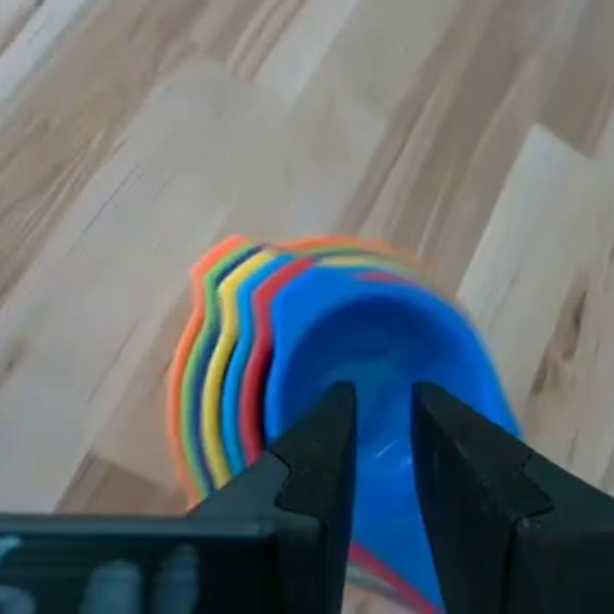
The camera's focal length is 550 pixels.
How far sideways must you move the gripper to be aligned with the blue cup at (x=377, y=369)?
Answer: 0.001 m to the left to line up with the blue cup at (x=377, y=369).
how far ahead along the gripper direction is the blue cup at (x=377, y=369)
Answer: Approximately 0.025 m.
